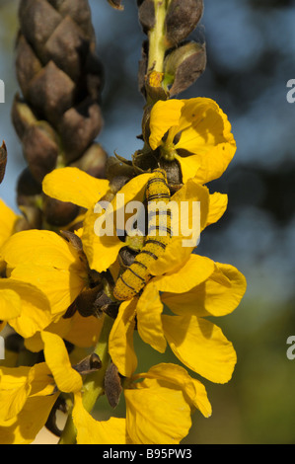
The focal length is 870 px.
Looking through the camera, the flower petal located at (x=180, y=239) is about 0.210 m away.
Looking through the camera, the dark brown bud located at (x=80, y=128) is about 0.276 m away.
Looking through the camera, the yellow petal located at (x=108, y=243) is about 0.220 m away.
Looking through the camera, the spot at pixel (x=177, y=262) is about 0.211 m away.
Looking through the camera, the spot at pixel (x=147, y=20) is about 0.230 m away.
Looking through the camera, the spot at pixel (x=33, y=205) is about 0.279 m away.
